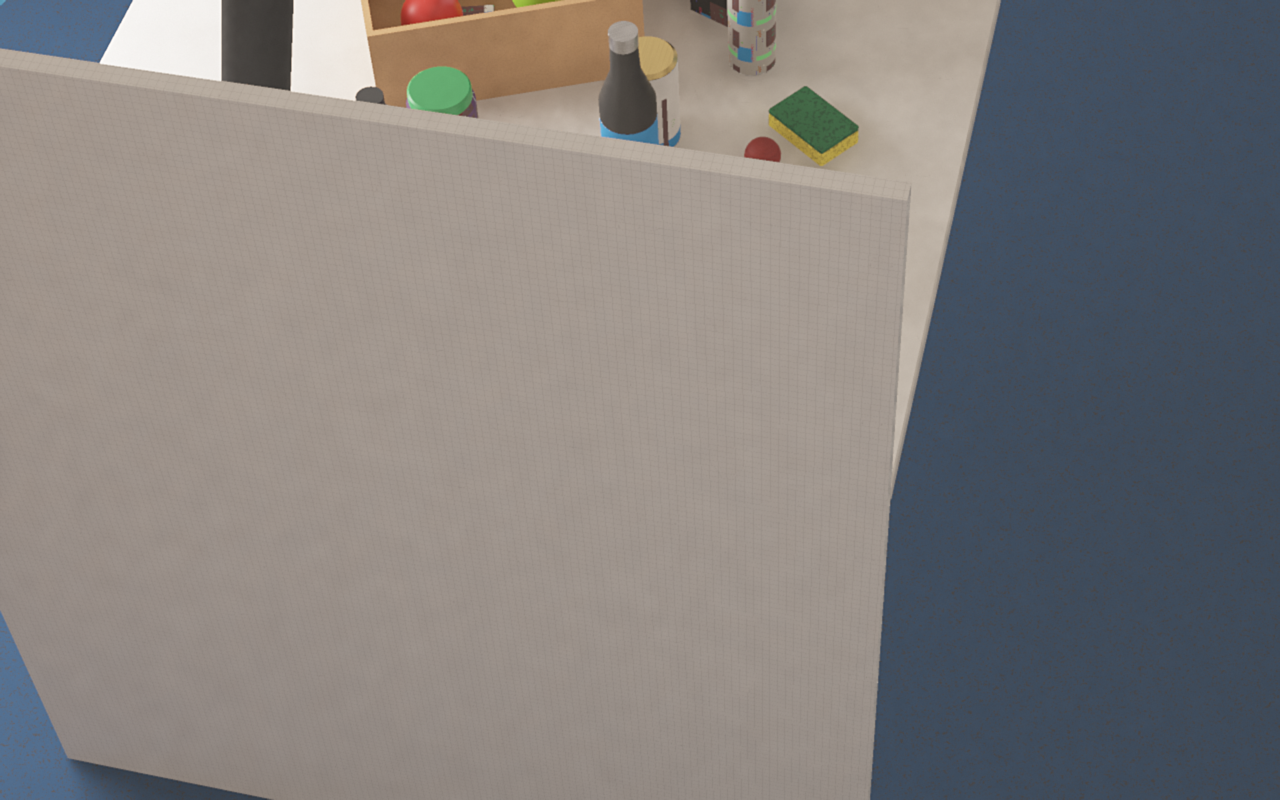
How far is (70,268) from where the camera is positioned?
219.6cm

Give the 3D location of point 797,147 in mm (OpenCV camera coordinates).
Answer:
(171, -274, 2612)

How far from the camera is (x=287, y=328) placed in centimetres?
218.8

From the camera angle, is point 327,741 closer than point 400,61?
No

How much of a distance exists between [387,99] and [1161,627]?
1198mm

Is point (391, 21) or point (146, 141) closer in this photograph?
point (146, 141)

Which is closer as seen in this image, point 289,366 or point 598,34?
point 289,366

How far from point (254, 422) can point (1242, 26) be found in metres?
2.01

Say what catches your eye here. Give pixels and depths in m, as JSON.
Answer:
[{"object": "ball", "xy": [763, 149], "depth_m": 2.565}]

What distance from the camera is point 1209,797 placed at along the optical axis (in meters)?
2.91

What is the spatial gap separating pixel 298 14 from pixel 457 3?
228 millimetres

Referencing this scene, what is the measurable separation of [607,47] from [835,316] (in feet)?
2.51

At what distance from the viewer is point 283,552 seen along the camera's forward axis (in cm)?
249.8

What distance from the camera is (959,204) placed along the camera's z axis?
352.5cm

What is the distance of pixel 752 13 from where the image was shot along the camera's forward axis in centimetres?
260.8

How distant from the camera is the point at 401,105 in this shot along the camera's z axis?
8.748 ft

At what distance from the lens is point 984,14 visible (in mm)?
2733

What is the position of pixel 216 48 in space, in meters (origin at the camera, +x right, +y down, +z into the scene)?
(-0.483, -0.401, 2.751)
